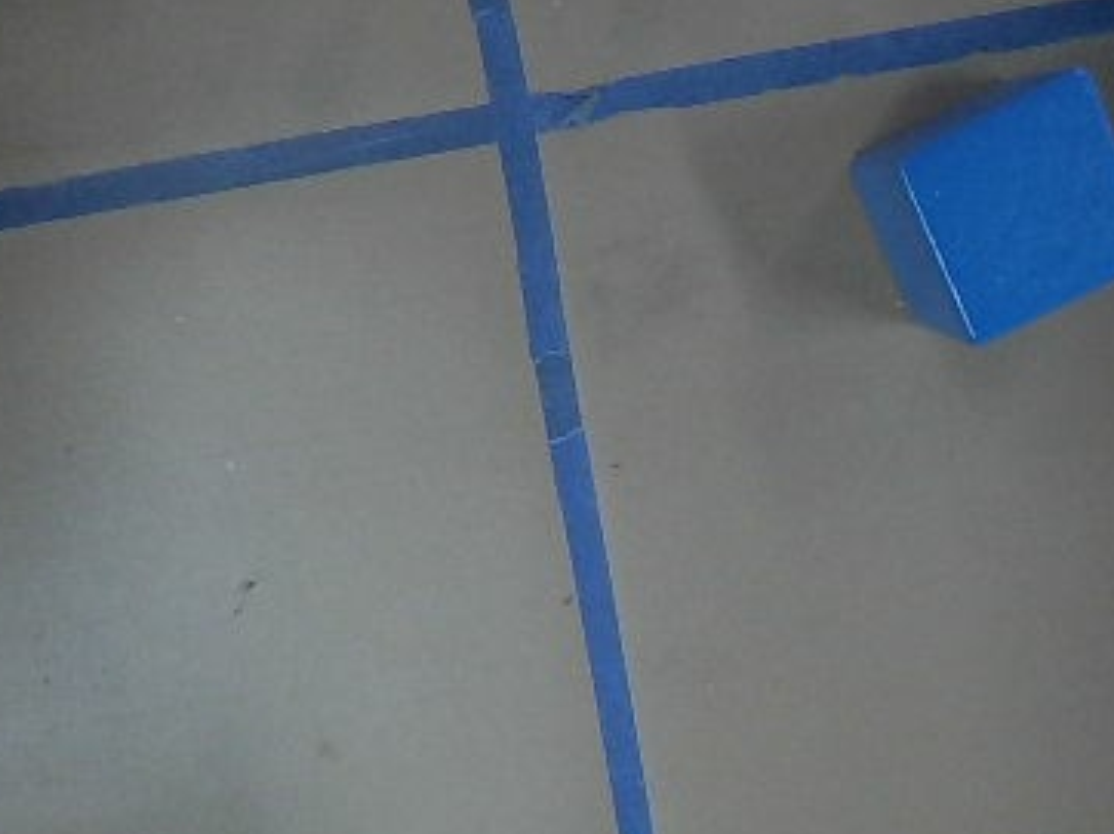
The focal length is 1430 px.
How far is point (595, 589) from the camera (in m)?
0.401
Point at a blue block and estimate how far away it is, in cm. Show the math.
Location: (1007, 213)
Endpoints: (962, 109), (1051, 308)
Size in the image = √((1051 − 962)² + (308 − 109)²) = 218 px
Real size ≈ 5.1 cm
Distance from the camera = focal length × real size ÷ size in the image = 1430 × 5.1 ÷ 218 = 33.5 cm
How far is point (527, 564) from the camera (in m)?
0.398
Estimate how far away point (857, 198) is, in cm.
37.9
